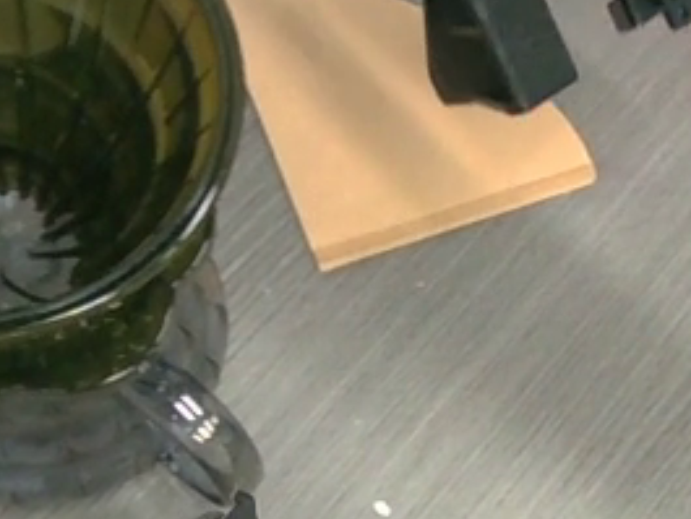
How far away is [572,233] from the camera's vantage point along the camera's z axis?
42.9cm

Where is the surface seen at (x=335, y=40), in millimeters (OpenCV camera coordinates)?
(-1, -80, 442)

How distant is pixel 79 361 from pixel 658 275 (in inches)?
9.18

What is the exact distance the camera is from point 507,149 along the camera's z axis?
43.6 centimetres

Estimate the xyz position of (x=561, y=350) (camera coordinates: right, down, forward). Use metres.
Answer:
(0.080, 0.033, 0.411)

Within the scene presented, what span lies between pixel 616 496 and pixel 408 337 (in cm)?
9.5

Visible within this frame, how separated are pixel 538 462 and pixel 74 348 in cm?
18.1

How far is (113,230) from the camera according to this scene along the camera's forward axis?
0.277 meters

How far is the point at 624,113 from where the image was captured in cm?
45.0

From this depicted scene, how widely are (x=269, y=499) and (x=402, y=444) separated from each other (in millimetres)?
48

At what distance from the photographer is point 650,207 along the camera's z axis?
1.433 ft

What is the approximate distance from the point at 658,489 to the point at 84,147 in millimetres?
230

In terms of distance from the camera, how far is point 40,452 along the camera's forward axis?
34.0cm

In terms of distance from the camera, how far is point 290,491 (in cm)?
38.2

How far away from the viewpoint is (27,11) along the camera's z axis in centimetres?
27.5

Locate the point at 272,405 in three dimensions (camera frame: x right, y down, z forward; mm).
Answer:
(-23, 50, 392)

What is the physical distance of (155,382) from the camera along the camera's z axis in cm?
30.8

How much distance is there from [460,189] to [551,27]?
0.122 m
